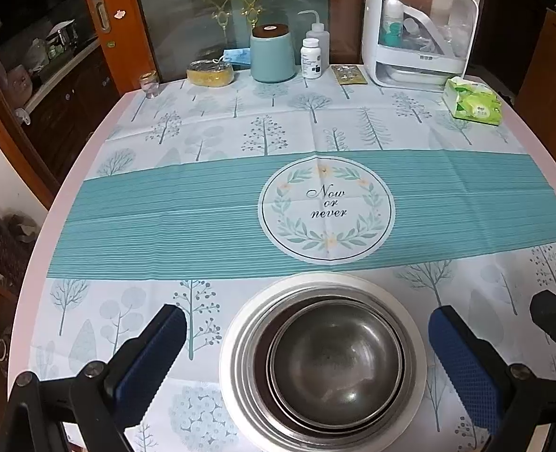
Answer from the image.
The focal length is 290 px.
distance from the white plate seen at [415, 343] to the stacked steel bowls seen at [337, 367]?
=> 11.9 cm
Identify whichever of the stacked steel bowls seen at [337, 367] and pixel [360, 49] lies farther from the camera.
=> pixel [360, 49]
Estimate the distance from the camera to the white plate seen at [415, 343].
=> 27.9 cm
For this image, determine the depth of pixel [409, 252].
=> 36.6 cm
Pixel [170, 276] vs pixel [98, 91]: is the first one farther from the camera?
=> no
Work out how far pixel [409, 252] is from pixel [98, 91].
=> 202.1 cm
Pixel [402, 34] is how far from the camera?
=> 51.2 cm
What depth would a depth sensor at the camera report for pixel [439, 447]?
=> 21.5 cm
